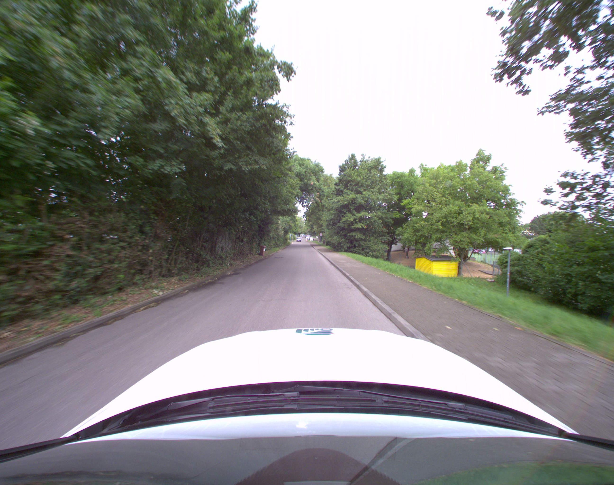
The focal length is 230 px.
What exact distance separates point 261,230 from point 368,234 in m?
12.3

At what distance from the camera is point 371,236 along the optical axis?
95.2 feet

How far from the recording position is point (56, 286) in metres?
4.31

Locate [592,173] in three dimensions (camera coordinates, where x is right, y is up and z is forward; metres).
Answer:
(8.76, 2.07, 7.16)

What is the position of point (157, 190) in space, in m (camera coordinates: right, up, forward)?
(-4.30, 1.41, 6.43)

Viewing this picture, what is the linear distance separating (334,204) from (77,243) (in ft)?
79.7

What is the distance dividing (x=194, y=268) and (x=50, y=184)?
552 cm

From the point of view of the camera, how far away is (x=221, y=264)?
41.2 ft

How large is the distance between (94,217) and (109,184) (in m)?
0.81

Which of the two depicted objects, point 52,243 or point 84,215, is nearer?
point 52,243

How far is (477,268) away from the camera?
29851 millimetres

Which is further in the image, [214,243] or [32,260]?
[214,243]

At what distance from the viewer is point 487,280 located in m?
22.0

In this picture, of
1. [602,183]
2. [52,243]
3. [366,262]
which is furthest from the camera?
[366,262]

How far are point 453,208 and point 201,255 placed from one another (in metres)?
23.4

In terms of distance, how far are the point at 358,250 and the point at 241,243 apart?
1527 cm

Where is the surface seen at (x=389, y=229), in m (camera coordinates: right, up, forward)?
(11.37, 1.70, 33.49)

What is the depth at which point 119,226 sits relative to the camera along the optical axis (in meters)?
5.93

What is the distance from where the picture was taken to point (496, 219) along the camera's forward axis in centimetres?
2391

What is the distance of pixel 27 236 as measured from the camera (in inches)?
147

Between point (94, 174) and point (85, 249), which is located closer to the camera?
point (94, 174)

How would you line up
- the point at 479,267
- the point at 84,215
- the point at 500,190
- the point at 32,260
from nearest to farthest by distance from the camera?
the point at 32,260 → the point at 84,215 → the point at 500,190 → the point at 479,267

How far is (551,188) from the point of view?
8.47m
